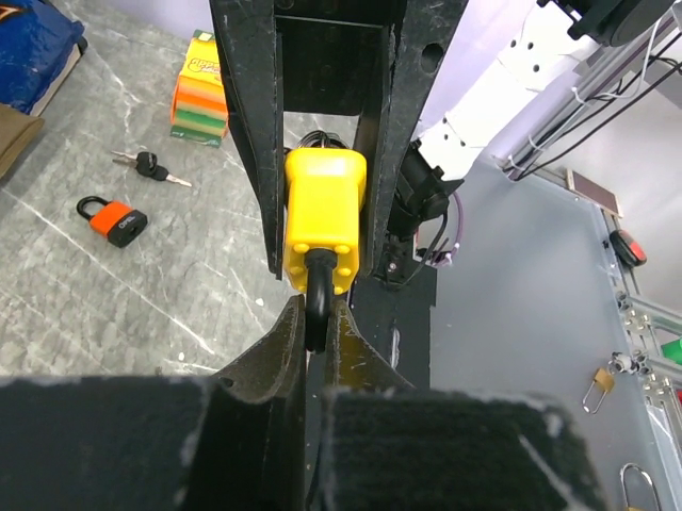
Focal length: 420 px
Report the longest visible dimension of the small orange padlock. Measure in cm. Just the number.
7.5

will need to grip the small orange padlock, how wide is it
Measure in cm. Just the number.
4.3

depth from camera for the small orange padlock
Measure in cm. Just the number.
45.3

